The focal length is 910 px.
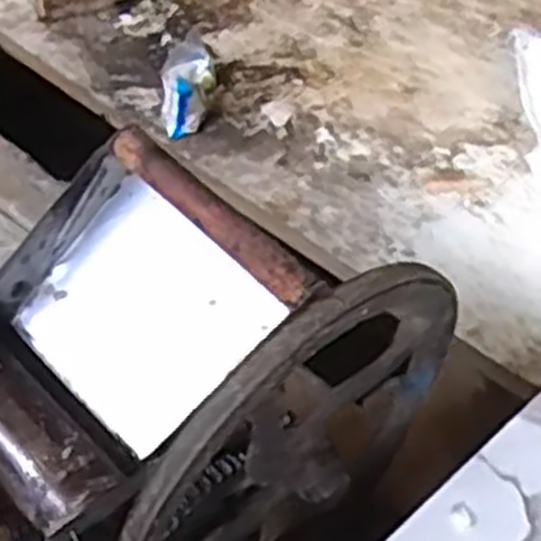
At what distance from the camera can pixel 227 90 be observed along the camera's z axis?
43.52 inches

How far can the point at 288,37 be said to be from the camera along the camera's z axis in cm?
122.2

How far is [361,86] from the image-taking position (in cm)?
115.3

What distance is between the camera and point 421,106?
113.7 cm

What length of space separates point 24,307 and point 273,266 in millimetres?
186

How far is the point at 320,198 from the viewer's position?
3.290ft

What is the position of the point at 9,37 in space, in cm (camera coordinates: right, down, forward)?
(-34.3, -30.7, 116.0)

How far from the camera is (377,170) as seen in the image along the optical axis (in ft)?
3.428

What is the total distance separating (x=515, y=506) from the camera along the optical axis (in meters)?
0.520

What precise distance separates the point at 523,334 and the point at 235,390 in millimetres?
551

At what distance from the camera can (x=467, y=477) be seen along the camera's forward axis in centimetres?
53.2

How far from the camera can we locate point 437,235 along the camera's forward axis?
98.0cm

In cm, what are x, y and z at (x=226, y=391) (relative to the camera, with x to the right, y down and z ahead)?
(-2.1, 5.5, 41.3)

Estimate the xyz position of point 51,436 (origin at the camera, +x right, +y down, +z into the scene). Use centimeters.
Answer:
(-12.3, 9.3, 50.0)
